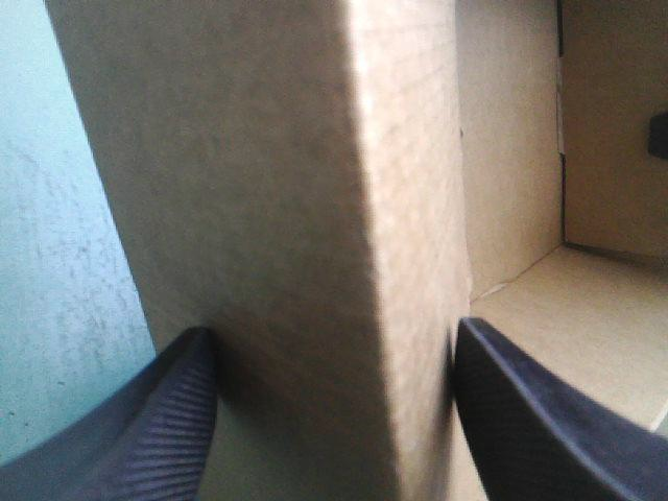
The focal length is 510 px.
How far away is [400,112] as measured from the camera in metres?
0.09

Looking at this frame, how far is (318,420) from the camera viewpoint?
0.10 meters

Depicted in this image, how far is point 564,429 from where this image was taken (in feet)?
0.24

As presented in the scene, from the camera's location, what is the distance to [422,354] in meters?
0.10

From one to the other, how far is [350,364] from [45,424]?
1.016ft

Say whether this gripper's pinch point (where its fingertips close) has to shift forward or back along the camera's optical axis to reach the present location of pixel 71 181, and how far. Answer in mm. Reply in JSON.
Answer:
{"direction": "forward", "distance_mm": 282}

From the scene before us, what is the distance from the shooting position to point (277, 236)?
0.292ft

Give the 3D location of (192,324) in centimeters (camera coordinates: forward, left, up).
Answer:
(12.7, 3.4, -2.4)

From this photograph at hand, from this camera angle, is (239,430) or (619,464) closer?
(619,464)

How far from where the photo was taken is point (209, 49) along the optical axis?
86mm

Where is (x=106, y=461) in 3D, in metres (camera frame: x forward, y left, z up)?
(0.068, 0.029, -0.031)

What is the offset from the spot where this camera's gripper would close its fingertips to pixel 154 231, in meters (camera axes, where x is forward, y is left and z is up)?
(0.007, 0.044, 0.030)

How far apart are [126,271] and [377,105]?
352mm

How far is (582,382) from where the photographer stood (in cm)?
21.7

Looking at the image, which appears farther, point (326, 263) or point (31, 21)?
point (31, 21)

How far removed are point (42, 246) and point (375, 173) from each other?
36.3 cm

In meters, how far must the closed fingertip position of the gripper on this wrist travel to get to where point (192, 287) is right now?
0.04

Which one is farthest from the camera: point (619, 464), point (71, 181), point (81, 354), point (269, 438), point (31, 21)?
point (31, 21)

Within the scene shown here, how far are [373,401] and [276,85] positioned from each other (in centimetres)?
5.3

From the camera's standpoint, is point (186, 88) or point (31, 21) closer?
point (186, 88)

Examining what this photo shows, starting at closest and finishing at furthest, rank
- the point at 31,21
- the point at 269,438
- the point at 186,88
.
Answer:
the point at 186,88 < the point at 269,438 < the point at 31,21

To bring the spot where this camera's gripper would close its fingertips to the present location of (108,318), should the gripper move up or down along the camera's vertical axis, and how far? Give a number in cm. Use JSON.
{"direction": "down", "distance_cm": 3.5}

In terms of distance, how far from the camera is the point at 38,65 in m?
0.44

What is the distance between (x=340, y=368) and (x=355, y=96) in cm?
4.7

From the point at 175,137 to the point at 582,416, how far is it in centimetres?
8.6

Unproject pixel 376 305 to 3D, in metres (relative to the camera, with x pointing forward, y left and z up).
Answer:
(0.079, -0.007, -0.012)

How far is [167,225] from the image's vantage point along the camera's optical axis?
4.71 inches
